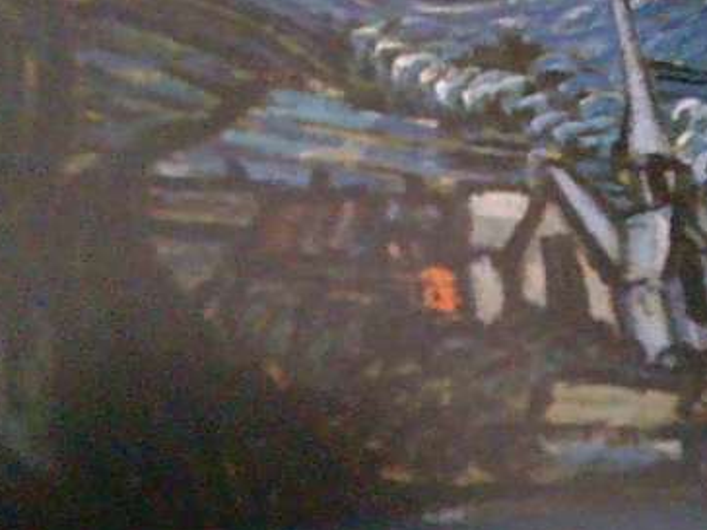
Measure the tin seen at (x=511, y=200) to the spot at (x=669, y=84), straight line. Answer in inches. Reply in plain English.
The 3D distance between the tin seen at (x=511, y=200) and the spot at (x=669, y=84) comes to 0.9 inches.
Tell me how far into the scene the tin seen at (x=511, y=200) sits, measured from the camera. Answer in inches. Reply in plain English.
Relative to the camera, the tin seen at (x=511, y=200) sits at a depth of 2.5 inches.
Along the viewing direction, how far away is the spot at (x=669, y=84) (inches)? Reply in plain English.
The spot at (x=669, y=84) is at a depth of 2.8 inches.
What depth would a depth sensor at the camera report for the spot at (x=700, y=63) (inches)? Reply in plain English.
Relative to the camera, the spot at (x=700, y=63) sits at a depth of 2.9 inches.
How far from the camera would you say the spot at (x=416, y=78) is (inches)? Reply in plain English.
In camera coordinates, the spot at (x=416, y=78) has a depth of 2.5 inches.
